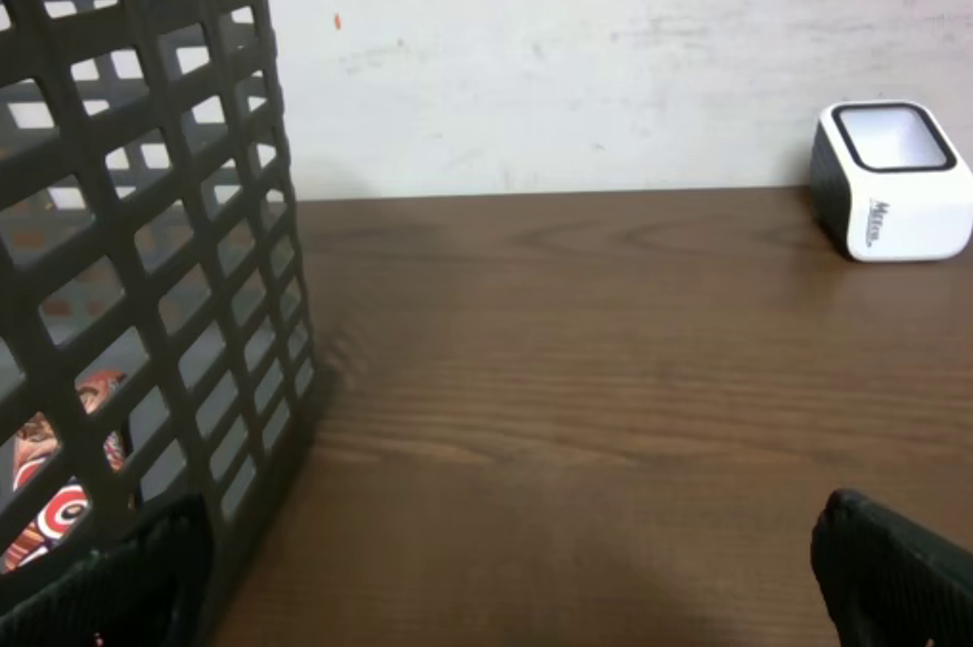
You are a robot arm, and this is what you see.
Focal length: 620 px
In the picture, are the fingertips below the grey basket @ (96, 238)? yes
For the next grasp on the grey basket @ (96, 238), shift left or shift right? left
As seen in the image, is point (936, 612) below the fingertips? yes
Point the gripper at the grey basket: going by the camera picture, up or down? up
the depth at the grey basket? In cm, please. 15.8
